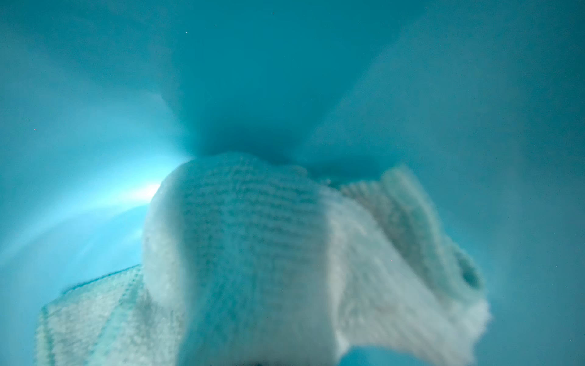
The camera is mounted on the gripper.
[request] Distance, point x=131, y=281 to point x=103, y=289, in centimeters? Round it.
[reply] Approx. 2 centimeters.
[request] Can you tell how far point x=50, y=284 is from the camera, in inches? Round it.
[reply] Approx. 4 inches.
